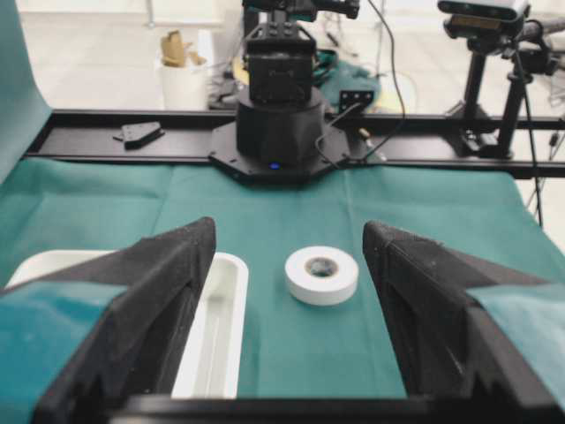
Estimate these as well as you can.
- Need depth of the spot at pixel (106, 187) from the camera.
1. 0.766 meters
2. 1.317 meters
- 1. 0.766 meters
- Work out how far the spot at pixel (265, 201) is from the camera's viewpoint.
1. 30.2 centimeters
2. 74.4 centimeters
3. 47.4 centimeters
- 2. 74.4 centimeters
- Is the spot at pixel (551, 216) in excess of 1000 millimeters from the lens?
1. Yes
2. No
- 2. No
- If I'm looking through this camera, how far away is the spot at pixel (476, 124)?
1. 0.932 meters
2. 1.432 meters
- 1. 0.932 meters
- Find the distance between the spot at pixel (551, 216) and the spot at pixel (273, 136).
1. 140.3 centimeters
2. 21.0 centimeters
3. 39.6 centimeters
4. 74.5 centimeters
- 3. 39.6 centimeters
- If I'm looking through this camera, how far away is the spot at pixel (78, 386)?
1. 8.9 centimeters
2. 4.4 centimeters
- 1. 8.9 centimeters
